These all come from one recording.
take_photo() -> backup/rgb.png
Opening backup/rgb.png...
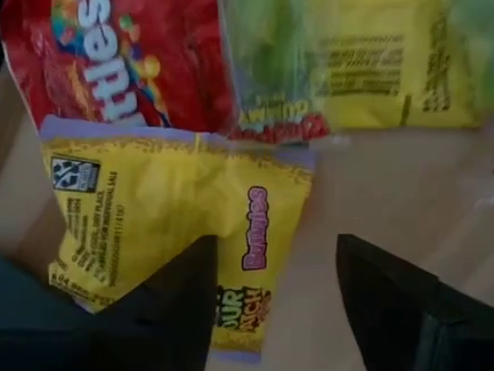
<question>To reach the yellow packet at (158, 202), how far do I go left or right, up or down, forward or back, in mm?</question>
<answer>32 mm left, then 17 mm up, then 4 mm back</answer>
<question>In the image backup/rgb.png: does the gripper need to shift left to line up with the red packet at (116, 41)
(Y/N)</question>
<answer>Y</answer>
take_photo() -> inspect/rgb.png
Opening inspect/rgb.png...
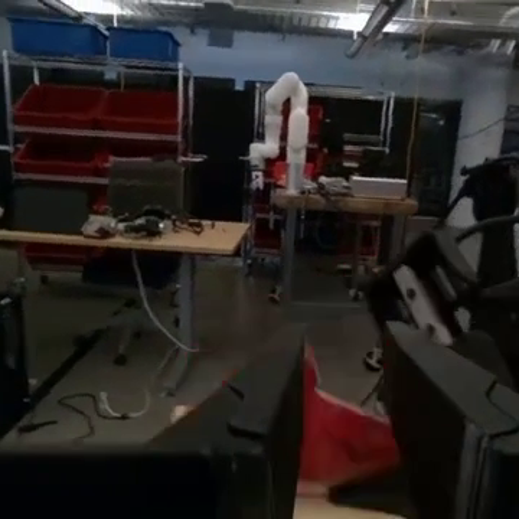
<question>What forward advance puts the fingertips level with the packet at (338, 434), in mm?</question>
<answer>about 15 mm</answer>
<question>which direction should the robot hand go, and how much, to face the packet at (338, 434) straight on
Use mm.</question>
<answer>3 mm right, then 39 mm down</answer>
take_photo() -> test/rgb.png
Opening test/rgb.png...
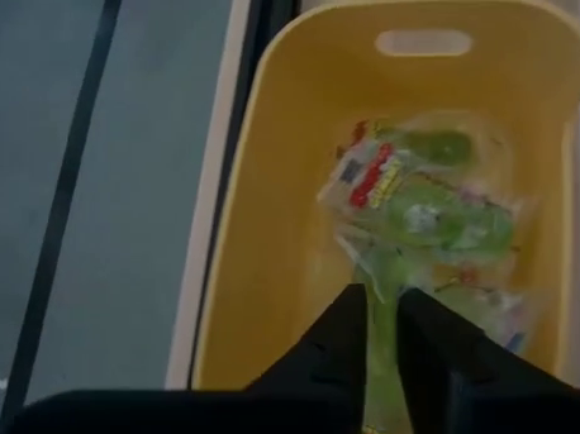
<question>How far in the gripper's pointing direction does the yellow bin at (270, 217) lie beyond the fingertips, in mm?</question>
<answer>about 44 mm</answer>
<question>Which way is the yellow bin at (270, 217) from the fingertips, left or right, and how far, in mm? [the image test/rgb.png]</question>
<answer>34 mm left</answer>
